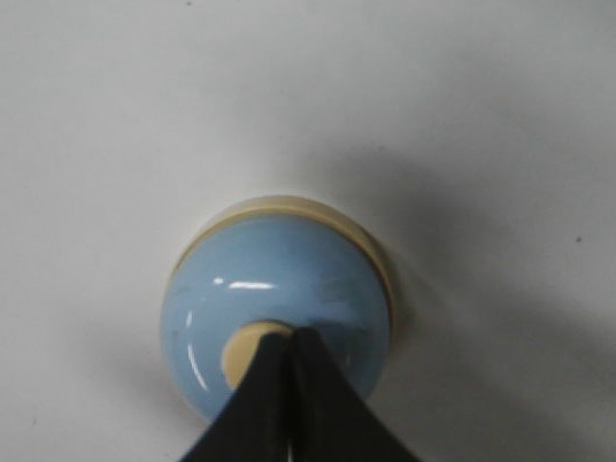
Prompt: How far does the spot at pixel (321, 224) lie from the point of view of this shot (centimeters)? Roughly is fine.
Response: It's about 14 centimeters away.

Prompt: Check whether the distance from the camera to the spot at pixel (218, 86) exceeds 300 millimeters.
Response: no

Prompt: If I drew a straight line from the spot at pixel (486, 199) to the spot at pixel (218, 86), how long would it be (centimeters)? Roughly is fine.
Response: About 8 centimeters.

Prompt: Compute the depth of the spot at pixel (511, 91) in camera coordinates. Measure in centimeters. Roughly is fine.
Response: Maybe 15 centimeters.

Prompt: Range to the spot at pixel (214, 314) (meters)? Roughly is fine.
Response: 0.13 meters or so.

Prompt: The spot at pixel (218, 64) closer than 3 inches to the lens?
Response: no

